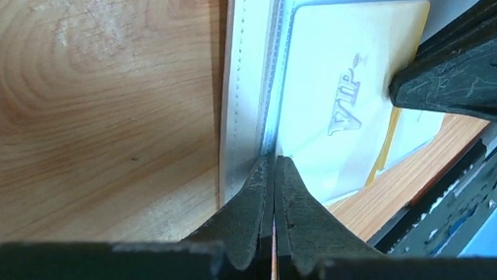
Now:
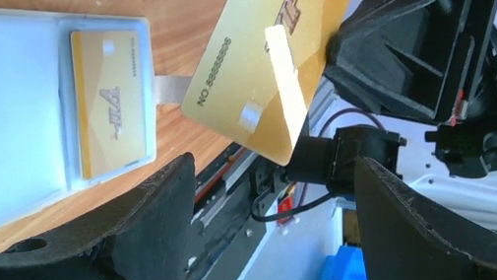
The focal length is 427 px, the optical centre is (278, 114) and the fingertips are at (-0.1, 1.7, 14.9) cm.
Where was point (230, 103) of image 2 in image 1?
out of view
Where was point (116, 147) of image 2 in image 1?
[417, 128]
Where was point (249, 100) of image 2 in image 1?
out of view
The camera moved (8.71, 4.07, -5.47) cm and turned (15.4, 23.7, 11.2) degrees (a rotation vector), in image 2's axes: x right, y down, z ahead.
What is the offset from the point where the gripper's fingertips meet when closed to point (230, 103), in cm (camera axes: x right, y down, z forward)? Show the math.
Match in image 1: out of view, so can't triangulate
Depth ≈ 14.6 cm
Right of the camera = (x − centre x) × depth / focal length = (230 − 278) × 14.6 / 427 = -1.6 cm
Down from the camera = (y − centre y) × depth / focal length = (103 − 114) × 14.6 / 427 = -0.4 cm
Offset = (right, down, depth) − fingertips = (-1.6, -0.4, 14.6) − (-0.1, 1.7, 14.9) = (-1.5, -2.1, -0.3) cm
Between the fingers? maybe
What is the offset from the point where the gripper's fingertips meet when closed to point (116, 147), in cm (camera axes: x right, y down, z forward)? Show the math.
Match in image 1: (417, 128)
Lens distortion: small
With the camera's turn undone = (417, 128) rotated by (-15.4, -23.7, -11.2) degrees = (249, 234)
Shift in x = 249 − 116 = 133 px
Pixels from centre = 249 − 278 = -29 px
Depth = (focal length × move right − pixels from centre × move ahead) / shift = (427 × 8.71 − (-29) × (-5.47)) / 133 = (3719.17 − 158.63) / 133 = 3560.54 / 133 = 26.8 cm
Right of the camera = (x − centre x) × depth / focal length = (116 − 278) × 26.8 / 427 = -10.2 cm
Down from the camera = (y − centre y) × depth / focal length = (147 − 114) × 26.8 / 427 = 2.1 cm
Offset = (right, down, depth) − fingertips = (-10.2, 2.1, 26.8) − (-0.1, 1.7, 14.9) = (-10.1, 0.4, 11.9) cm
Between the fingers? no
